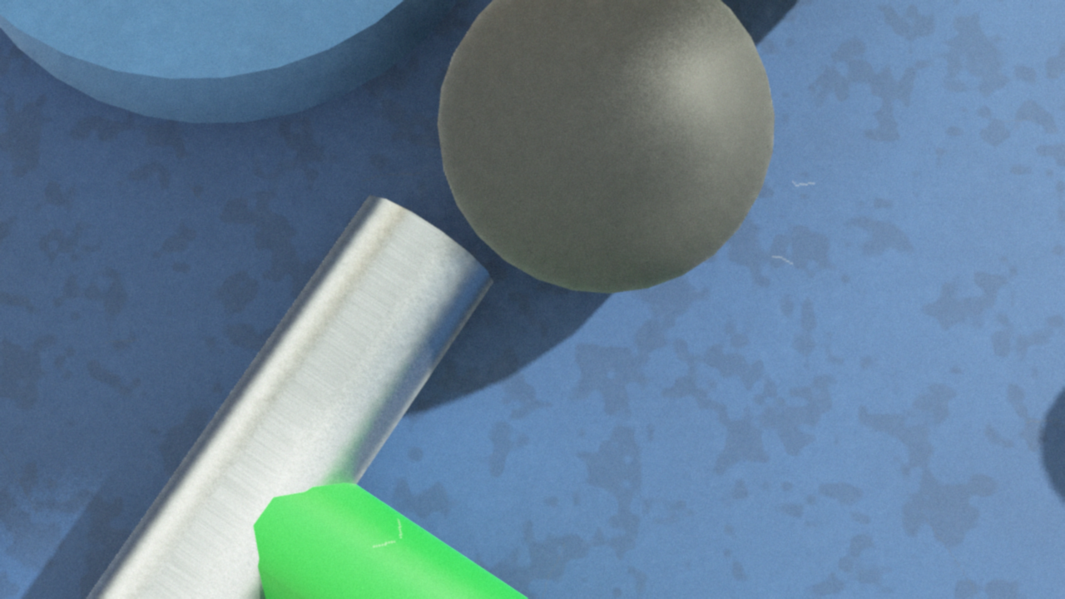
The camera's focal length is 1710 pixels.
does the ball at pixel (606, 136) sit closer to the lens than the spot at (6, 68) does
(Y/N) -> Y.
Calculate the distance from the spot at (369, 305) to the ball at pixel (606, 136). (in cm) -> 5.2
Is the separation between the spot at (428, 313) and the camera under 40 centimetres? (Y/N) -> Y.
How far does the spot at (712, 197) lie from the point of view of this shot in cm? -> 27.1
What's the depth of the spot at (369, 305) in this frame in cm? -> 28.5
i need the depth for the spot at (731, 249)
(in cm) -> 31.5
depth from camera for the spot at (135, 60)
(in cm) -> 29.7
